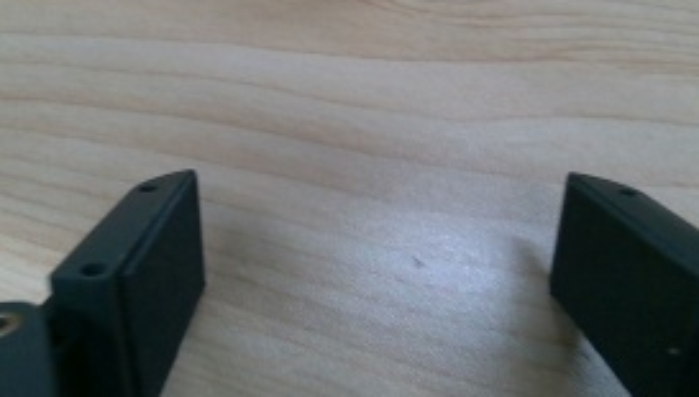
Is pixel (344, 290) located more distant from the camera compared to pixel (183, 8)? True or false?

false

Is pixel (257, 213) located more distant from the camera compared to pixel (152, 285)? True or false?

true

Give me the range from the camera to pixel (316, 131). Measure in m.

approx. 0.12 m

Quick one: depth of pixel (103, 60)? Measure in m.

approx. 0.13 m

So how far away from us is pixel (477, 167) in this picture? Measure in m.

approx. 0.12 m

